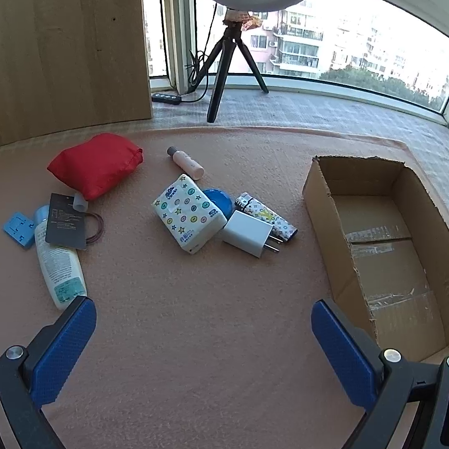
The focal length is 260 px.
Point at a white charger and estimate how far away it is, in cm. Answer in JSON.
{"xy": [243, 231], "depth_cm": 26.3}
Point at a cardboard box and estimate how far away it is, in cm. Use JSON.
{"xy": [398, 276], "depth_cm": 23.8}
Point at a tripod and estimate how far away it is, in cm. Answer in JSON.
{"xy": [230, 39], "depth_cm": 37.5}
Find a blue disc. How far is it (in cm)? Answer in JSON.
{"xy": [223, 196], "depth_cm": 30.6}
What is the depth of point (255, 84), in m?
0.518
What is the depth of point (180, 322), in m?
0.231
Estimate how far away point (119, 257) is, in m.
0.275
